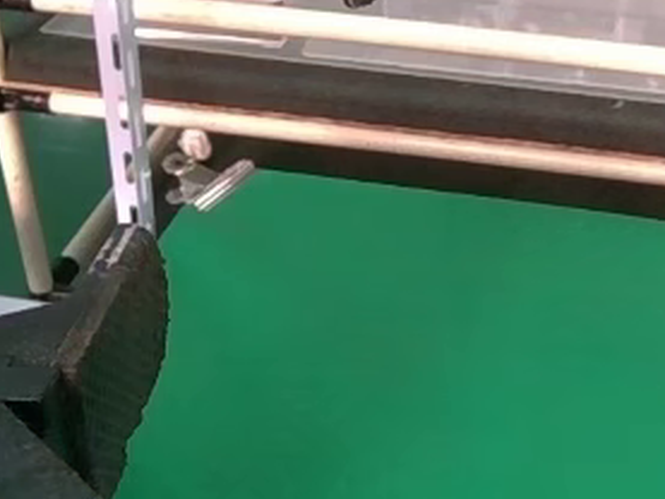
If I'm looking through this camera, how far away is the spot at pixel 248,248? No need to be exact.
0.77 m
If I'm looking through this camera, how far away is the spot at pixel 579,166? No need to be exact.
0.97 m
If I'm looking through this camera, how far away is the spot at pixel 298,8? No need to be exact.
1.10 m
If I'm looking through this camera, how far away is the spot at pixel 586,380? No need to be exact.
0.66 m
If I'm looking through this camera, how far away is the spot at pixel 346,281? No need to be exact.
0.74 m
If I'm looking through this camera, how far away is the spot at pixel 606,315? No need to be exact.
0.71 m
